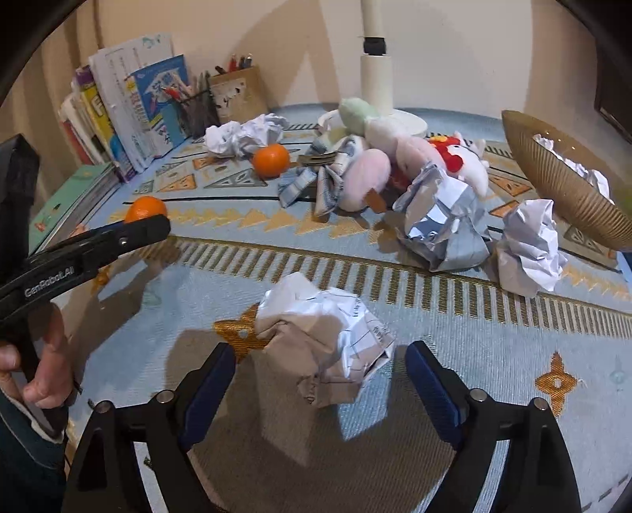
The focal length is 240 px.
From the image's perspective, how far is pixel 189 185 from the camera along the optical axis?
0.262m

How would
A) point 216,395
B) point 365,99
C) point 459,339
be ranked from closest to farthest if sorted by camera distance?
point 216,395
point 459,339
point 365,99

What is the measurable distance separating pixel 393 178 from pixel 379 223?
3.7 cm

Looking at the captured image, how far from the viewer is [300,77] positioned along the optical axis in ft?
1.099

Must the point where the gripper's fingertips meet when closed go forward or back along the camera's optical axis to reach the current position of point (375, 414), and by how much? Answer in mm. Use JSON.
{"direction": "back", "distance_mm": 28}

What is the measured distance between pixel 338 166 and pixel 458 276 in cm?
11.1

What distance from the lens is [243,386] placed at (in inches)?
4.60

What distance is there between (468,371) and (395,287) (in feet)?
0.218

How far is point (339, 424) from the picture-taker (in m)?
0.101

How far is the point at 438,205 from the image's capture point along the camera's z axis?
4.68 inches

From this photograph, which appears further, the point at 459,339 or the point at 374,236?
the point at 374,236

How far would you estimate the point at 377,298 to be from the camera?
0.457ft

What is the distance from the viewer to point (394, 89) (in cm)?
31.0

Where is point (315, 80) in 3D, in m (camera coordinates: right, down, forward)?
(-0.006, -0.362, 0.335)

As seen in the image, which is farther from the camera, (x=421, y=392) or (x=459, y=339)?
(x=459, y=339)

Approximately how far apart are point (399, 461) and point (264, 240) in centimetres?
16.7

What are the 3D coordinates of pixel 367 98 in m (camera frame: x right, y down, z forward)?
(0.073, -0.269, 0.283)

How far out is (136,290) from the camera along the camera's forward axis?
0.548 feet

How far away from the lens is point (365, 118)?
0.163 meters

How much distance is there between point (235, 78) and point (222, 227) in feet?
1.004

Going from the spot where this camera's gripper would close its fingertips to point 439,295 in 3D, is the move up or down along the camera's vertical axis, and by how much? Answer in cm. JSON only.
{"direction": "up", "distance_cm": 2.6}

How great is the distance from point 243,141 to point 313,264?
7.91 inches

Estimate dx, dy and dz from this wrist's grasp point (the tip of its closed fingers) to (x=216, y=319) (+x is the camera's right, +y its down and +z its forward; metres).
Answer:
(-0.065, -0.011, 0.014)

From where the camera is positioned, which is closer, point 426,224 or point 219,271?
point 426,224

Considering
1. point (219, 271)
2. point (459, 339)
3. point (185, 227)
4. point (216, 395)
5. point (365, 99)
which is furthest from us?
point (365, 99)

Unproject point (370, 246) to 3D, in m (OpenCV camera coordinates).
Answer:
(0.036, -0.022, 0.163)

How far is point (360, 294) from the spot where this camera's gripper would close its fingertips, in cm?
3.9
